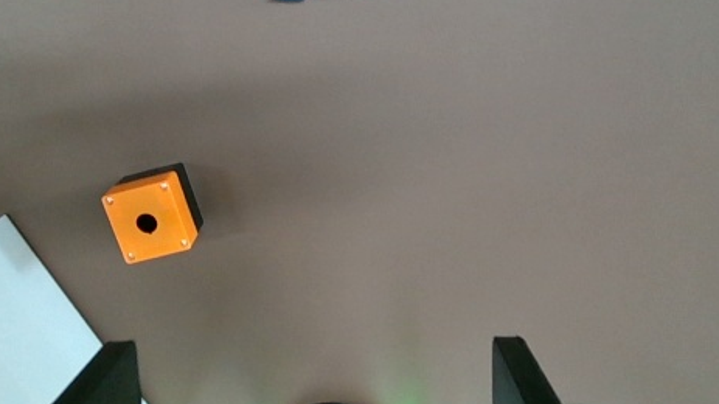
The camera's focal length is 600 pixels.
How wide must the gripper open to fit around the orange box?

3.4 inches

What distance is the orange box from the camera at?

24.1 inches

